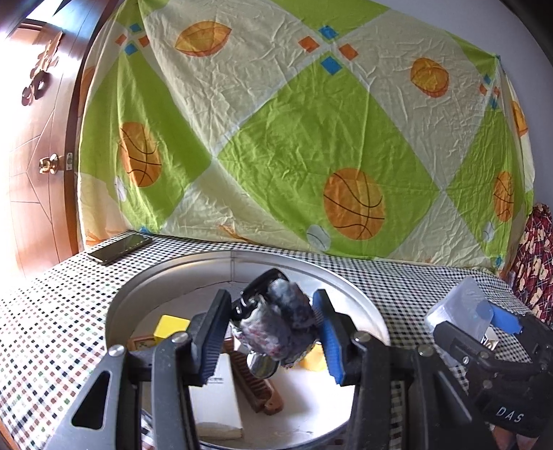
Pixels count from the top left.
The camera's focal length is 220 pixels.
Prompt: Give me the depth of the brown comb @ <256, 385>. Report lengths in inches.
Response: 5.9 inches.

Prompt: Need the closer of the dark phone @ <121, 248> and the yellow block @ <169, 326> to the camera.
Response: The yellow block.

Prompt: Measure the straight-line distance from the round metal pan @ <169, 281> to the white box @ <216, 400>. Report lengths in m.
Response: 0.184 metres.

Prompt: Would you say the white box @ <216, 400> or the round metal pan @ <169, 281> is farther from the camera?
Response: The round metal pan.

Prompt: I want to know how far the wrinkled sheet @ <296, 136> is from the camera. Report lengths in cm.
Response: 42.9 centimetres.

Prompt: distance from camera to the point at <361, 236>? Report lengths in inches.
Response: 19.3 inches.

